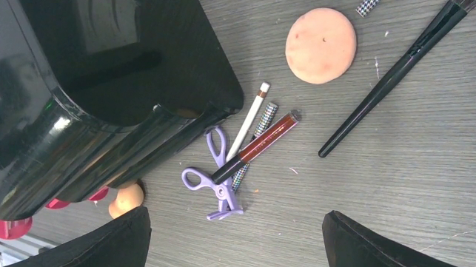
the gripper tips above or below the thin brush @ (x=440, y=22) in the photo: below
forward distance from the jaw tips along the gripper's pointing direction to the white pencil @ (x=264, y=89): 17.5 cm
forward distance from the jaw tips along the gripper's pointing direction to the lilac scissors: 11.7 cm
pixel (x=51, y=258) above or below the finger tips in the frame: below
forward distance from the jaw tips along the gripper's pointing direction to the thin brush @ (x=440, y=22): 14.1 cm
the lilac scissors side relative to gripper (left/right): left
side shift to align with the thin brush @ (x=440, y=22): right: 14.1 cm
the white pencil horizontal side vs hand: right
